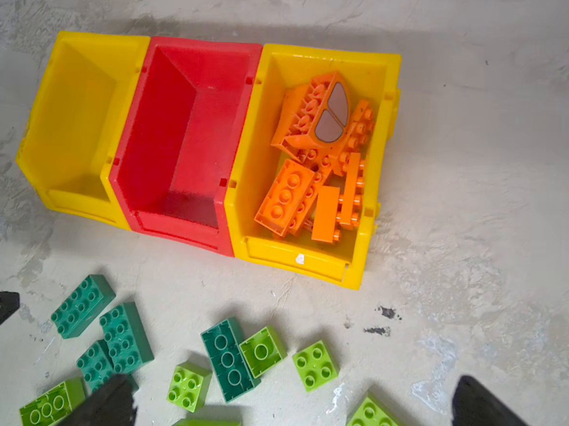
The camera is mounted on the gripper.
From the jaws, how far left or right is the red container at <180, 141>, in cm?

Left 12.5 cm

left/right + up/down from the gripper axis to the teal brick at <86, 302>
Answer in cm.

Left 22.1 cm / down 15.2 cm

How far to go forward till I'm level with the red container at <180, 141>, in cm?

31.4 cm

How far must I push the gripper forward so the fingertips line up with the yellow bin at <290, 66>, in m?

0.259 m

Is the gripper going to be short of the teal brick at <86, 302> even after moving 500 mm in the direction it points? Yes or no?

No

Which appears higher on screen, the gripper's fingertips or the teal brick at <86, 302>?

The teal brick at <86, 302>

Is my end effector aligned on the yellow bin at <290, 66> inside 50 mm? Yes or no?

No

